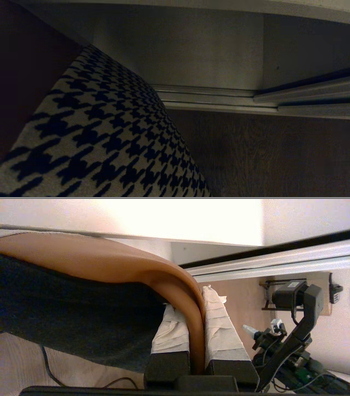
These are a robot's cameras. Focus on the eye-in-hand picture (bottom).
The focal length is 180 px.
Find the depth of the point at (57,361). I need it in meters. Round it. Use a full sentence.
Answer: The point at (57,361) is at a depth of 0.62 meters.
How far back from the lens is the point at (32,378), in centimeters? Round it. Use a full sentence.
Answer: The point at (32,378) lies at roughly 57 centimeters from the camera.
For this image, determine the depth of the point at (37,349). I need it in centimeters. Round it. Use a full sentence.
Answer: The point at (37,349) appears at a camera distance of 59 centimeters.
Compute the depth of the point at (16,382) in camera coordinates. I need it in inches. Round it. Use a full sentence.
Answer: In camera coordinates, the point at (16,382) has a depth of 21 inches.
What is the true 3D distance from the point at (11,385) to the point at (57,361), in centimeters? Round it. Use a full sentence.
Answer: In the real scene, the point at (11,385) and the point at (57,361) are separated by 13 centimeters, point to point.
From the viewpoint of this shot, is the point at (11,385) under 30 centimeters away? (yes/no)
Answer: no
